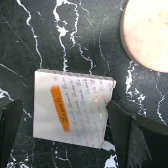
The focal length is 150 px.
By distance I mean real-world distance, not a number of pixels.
Question: So how far is the spot at [120, 66] from the spot at [125, 104]? No need to be exact.
Answer: Roughly 0.04 m.

Question: So how far is the spot at [154, 111] from the spot at [132, 90]? No need to be exact.
Answer: Roughly 0.03 m.

Question: So how far is the spot at [67, 7] from the spot at [157, 113]? No need to be exact.
Answer: Roughly 0.14 m.

Question: Find out if the spot at [120, 66] is farther than 0.3 m from the camera
Yes or no?
Answer: No

